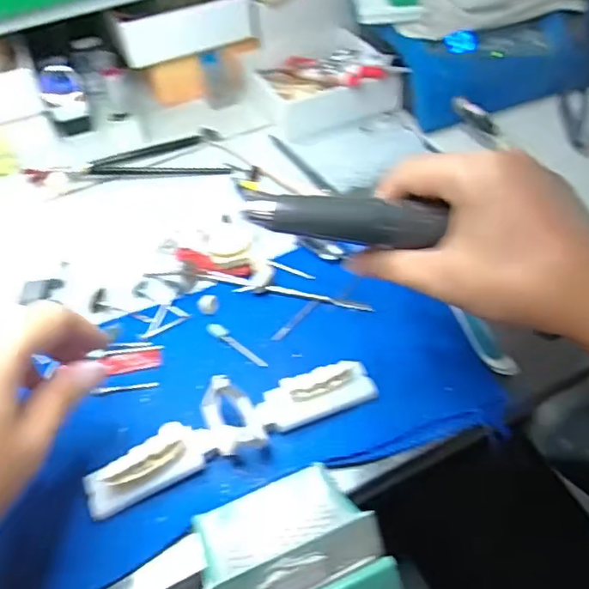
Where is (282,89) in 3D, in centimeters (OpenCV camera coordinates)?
(-1.2, -19.8, 55.5)

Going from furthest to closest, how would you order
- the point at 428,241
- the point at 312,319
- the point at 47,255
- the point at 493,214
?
the point at 47,255
the point at 312,319
the point at 428,241
the point at 493,214

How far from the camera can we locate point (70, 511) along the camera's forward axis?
1.045 ft

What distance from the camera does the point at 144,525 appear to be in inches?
12.35

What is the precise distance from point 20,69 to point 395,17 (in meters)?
0.347

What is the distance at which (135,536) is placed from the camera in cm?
31.1

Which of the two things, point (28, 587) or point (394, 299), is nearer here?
point (28, 587)

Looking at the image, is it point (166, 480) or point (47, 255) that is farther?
point (47, 255)

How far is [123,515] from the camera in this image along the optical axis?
317 mm

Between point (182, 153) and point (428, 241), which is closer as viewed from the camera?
point (428, 241)

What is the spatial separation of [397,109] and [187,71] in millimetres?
221

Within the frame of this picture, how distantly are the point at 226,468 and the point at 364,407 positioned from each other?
9.0 centimetres

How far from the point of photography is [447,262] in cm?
27.9

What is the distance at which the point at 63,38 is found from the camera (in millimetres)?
596

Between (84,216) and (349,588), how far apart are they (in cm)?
38.8

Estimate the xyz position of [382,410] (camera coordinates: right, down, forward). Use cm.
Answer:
(5.4, 7.1, 34.9)

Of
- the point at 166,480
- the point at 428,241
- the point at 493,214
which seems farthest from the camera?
the point at 166,480

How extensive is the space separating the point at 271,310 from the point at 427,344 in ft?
0.357

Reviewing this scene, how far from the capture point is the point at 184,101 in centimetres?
61.6

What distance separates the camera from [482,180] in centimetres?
26.3

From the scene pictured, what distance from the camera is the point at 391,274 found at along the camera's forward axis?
0.993ft

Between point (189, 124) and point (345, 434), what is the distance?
1.215ft

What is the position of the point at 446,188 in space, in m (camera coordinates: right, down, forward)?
(0.074, -0.052, 0.279)
